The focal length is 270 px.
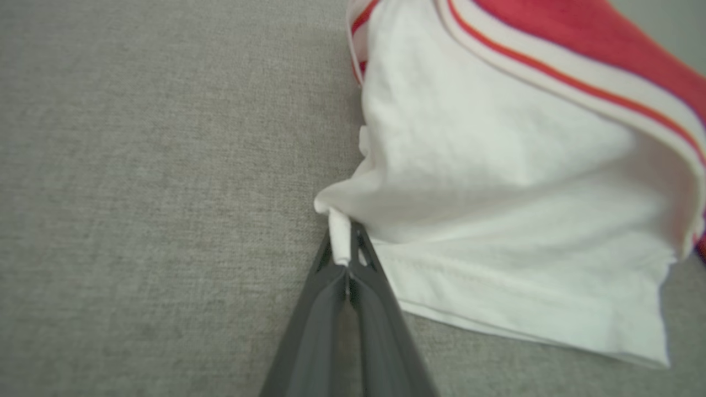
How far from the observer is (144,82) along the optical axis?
0.382 ft

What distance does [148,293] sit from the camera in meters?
0.077

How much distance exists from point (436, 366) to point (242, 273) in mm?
68

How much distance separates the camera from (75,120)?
100 millimetres

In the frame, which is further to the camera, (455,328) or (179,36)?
(179,36)

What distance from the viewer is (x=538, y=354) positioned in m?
0.094

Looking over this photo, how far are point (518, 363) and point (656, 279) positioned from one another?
0.074 metres

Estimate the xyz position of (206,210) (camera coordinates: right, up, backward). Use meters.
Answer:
(-0.051, 0.000, -0.093)

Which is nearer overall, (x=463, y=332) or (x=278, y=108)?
(x=463, y=332)

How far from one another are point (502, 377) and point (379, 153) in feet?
0.276

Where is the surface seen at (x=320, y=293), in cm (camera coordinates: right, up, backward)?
(-0.9, -2.1, -7.1)

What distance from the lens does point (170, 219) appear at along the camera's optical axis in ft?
0.292

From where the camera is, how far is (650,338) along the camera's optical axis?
0.319 feet

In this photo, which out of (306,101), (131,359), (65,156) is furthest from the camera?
(306,101)

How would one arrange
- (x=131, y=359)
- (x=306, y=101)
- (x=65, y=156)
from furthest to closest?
(x=306, y=101)
(x=65, y=156)
(x=131, y=359)

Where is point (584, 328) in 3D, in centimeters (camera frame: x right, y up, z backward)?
(8.6, -4.4, -9.8)

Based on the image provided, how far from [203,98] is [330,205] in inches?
3.12

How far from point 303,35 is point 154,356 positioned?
0.176m

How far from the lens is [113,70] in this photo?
0.118 m

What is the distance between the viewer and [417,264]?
0.096m

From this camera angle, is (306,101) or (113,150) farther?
(306,101)

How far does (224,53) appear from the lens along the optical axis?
0.453 feet
